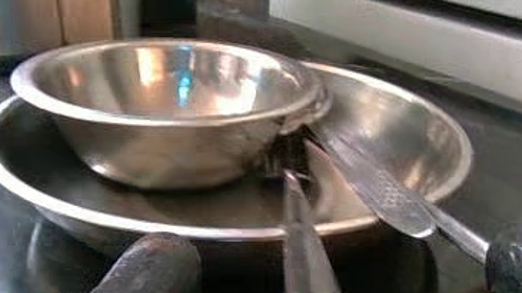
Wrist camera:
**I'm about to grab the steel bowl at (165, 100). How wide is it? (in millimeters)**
Probably around 107 mm.

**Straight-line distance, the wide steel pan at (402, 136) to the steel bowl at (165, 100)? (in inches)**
4.2 in

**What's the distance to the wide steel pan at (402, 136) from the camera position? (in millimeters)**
Roughly 245 mm from the viewpoint.

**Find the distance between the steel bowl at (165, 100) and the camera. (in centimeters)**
25.6 cm from the camera.

